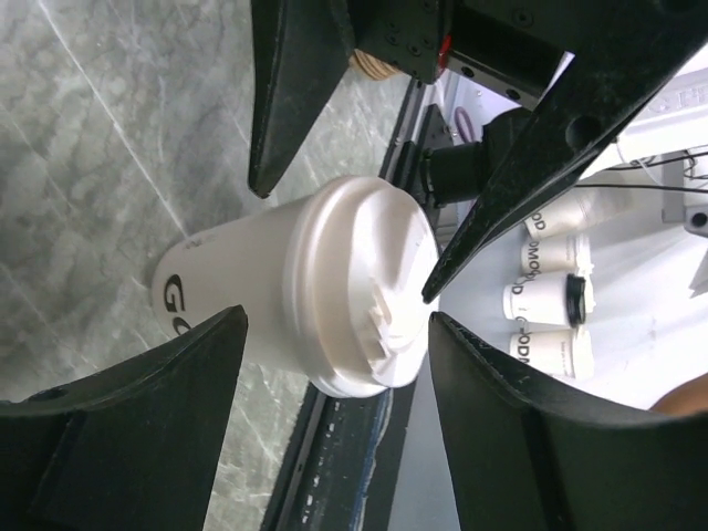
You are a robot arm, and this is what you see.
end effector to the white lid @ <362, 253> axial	2 centimetres
